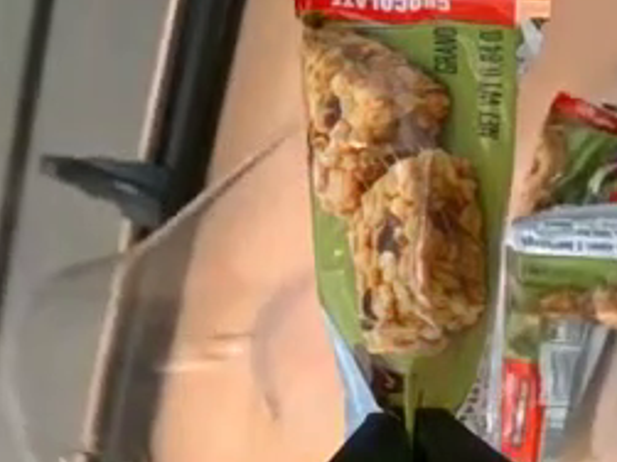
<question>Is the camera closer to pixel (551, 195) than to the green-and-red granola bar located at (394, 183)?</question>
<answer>No</answer>
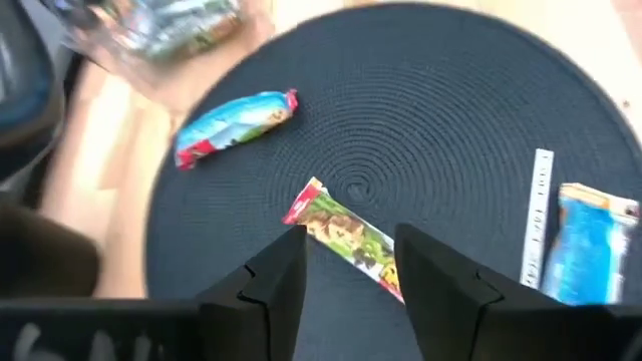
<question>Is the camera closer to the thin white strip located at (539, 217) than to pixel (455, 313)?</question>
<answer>No</answer>
